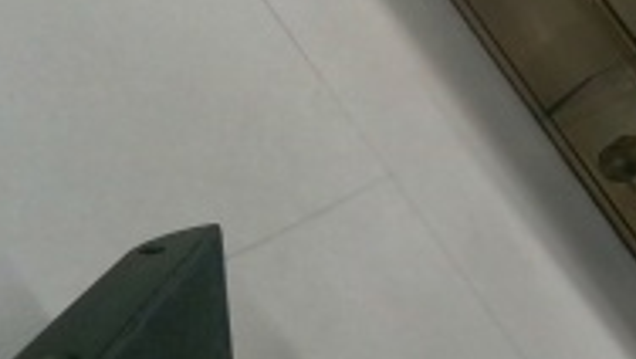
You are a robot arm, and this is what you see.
Input: For this image, determine the depth of the point at (187, 127).
[1] 0.430 m [2] 0.156 m [3] 0.258 m [4] 0.094 m
Output: [2] 0.156 m
Input: Estimate the true distance between the point at (187, 127) and the point at (370, 174).
[1] 0.027 m [2] 0.017 m [3] 0.042 m
Output: [3] 0.042 m
Input: In terms of distance from the camera, by what margin does the point at (370, 174) exceed the point at (285, 343)?
[1] 0.030 m [2] 0.016 m
Output: [1] 0.030 m
Input: How far away does the point at (245, 330) sit from the point where this was shot?
[1] 0.138 m [2] 0.095 m
Output: [1] 0.138 m
